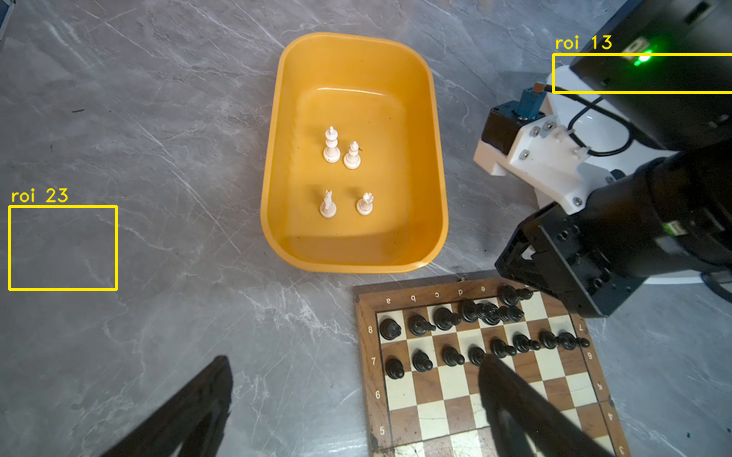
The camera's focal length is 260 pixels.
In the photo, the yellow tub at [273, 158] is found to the left of the gripper.
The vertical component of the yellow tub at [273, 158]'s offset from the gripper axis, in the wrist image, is 3.3cm up.
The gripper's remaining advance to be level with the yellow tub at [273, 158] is 17.1cm.
